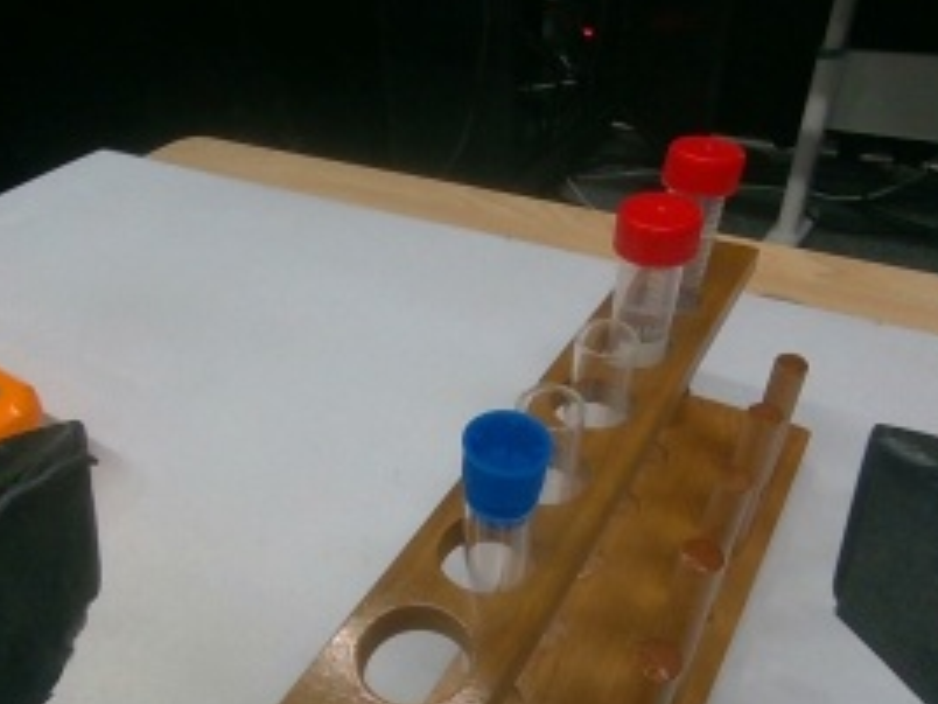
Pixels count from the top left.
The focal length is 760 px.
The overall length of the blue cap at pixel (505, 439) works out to 0.02 meters.
